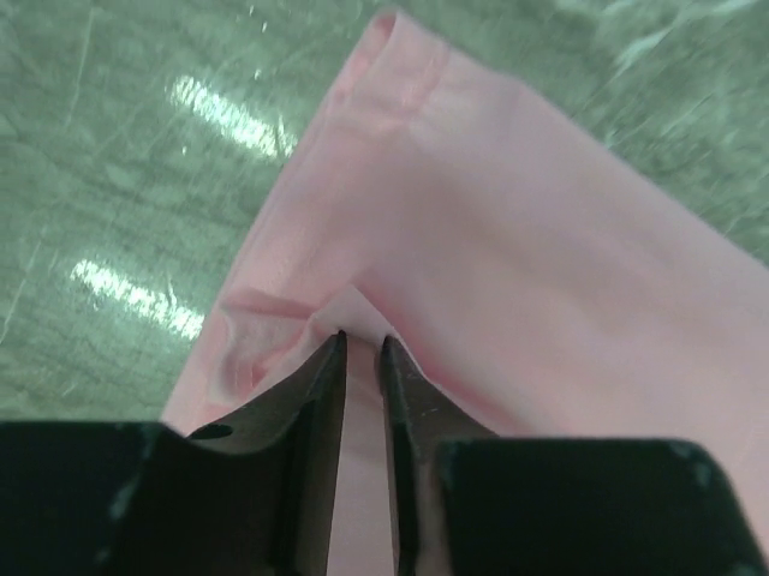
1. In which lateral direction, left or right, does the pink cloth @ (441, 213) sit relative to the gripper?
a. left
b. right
b
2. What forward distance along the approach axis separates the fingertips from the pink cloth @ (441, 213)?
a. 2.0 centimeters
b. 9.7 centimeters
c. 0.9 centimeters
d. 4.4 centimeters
d
